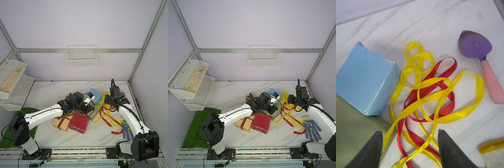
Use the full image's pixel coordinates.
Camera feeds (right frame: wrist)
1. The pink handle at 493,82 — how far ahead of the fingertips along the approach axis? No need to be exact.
14 centimetres ahead.
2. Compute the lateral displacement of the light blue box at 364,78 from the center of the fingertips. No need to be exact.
I'd say 11 centimetres to the left.
